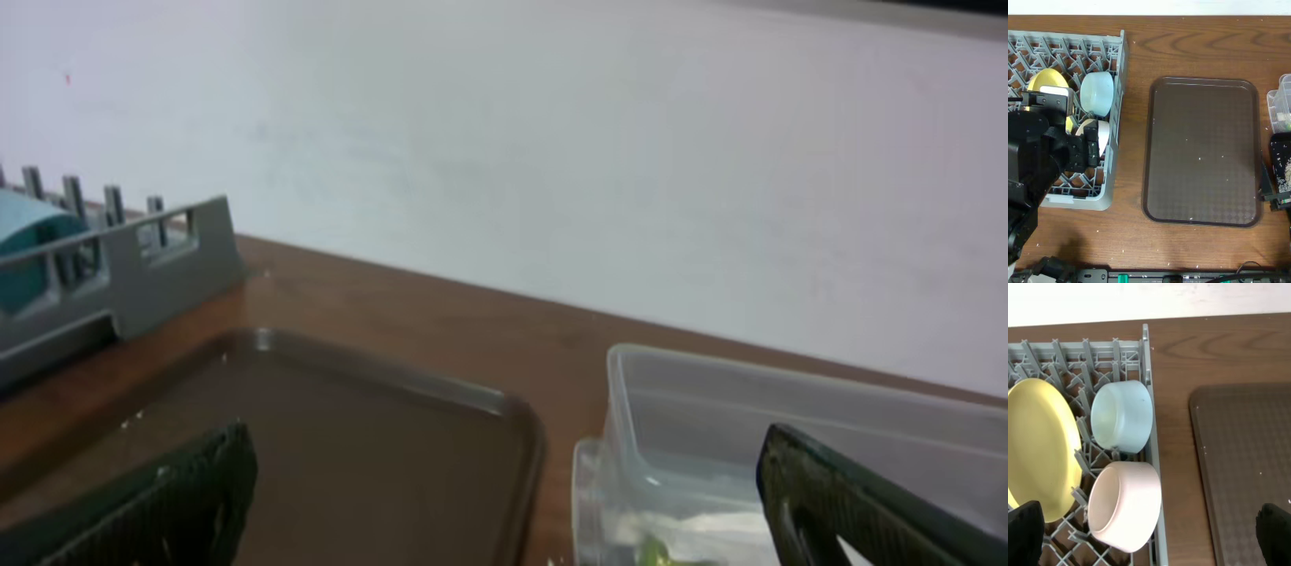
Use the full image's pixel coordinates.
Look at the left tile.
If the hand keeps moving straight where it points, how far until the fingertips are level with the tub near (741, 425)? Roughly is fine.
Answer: 9 inches
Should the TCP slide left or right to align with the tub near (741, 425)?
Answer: right
